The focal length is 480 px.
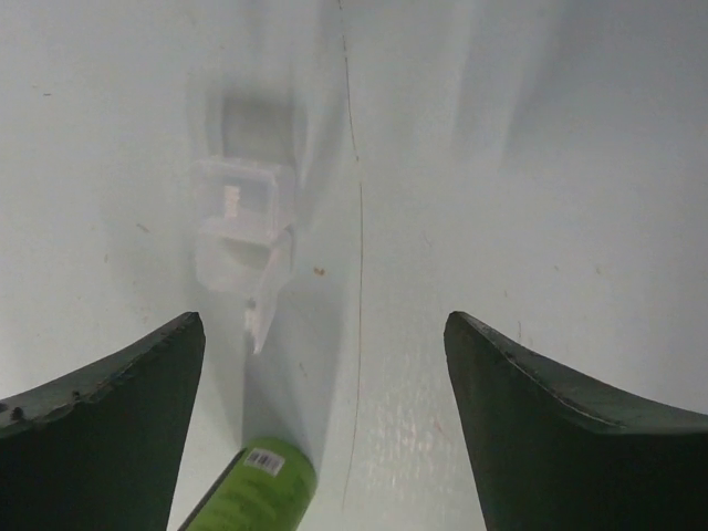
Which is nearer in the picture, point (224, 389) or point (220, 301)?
point (220, 301)

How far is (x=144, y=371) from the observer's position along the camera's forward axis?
3.85 inches

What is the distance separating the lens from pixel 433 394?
0.716ft

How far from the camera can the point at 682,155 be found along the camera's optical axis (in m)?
0.155

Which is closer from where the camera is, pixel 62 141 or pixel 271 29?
pixel 271 29

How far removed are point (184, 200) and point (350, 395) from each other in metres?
0.125

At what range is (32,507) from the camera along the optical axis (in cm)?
6.2

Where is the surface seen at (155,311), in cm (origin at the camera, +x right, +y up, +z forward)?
(-11.2, -2.6, 26.0)

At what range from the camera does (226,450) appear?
11.12 inches

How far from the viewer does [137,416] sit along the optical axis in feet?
0.308

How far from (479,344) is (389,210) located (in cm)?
8.7

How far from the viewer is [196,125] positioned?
0.209m

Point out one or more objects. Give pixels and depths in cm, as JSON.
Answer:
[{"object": "containers", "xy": [242, 221], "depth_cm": 19.3}]

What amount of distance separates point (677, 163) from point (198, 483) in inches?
12.13

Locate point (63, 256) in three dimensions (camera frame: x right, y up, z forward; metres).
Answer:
(-0.172, 0.006, 0.269)

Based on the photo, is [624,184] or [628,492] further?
[624,184]

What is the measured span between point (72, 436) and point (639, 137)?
0.570ft

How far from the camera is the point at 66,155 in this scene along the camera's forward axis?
9.47 inches
